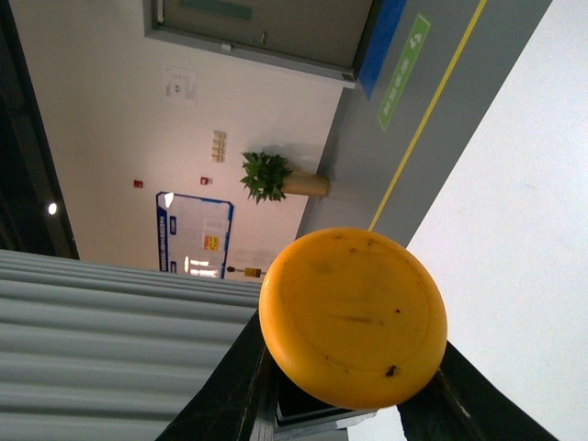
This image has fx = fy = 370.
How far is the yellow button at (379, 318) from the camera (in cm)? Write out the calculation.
Physical size ~ 3.6 cm
Edge pixels: (260, 318), (446, 318)
Apparent size = 446 - 260 = 186 px
Distance from the camera = focal length * physical size / apparent size = 370 * 3.6 / 186 = 7.2 cm
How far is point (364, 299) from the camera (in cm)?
7.0
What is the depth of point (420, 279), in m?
0.074
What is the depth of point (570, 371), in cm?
29.5
